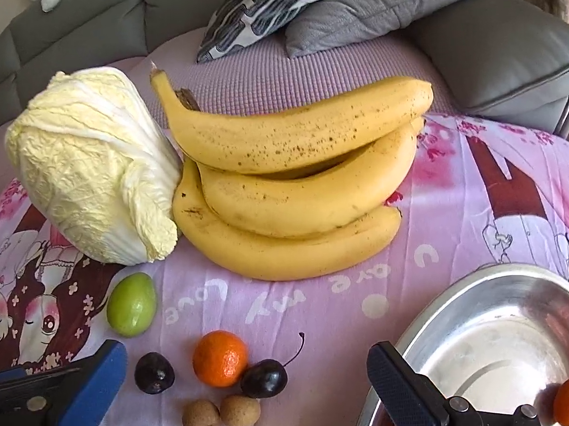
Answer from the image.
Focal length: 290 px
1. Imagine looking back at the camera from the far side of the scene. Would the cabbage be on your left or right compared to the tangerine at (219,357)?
right
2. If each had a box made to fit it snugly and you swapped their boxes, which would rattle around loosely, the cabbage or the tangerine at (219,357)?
the tangerine
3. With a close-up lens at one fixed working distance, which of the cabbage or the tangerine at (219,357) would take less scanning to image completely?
the tangerine
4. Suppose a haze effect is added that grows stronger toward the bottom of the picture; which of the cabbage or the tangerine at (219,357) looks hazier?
the tangerine
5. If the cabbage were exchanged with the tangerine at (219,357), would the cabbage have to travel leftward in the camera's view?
no
